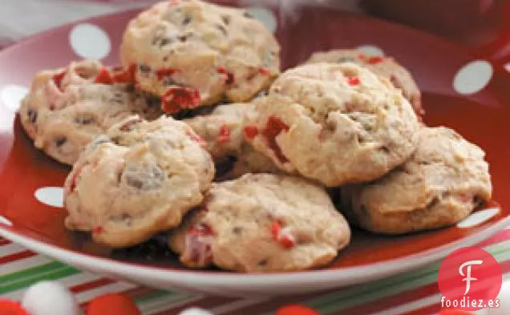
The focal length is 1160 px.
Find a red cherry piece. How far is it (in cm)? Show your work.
Position in the image: (273, 134)
Edge pixels: (272, 116), (280, 161)
Size in pixels = √((280 - 272)² + (161 - 116)²) = 46 px
Real size ≈ 1.6 cm
Distance from the camera = focal length × real size / size in pixels = 1160 × 1.6 / 46 = 40.3 cm
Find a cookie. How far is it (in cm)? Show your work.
Position in the image: (263, 227)
Edge pixels: (172, 233), (346, 222)
Size in pixels = √((346 - 172)² + (233 - 222)²) = 174 px
Real size ≈ 5.8 cm
Distance from the camera = focal length × real size / size in pixels = 1160 × 5.8 / 174 = 38.7 cm
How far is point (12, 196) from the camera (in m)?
0.434
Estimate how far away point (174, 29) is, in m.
0.455
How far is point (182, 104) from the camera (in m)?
0.445
